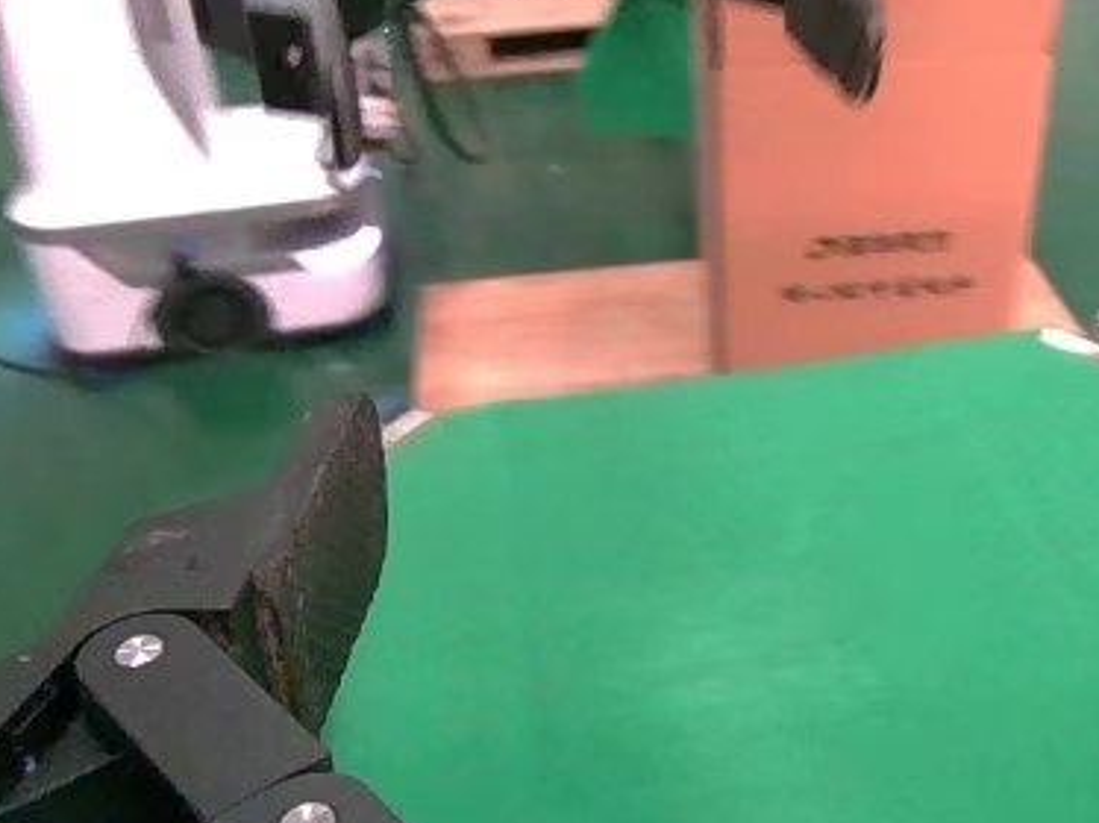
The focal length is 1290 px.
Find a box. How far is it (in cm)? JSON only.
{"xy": [871, 198], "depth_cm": 160.0}
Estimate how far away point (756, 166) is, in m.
1.568
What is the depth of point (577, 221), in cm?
257.8
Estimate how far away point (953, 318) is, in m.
1.715
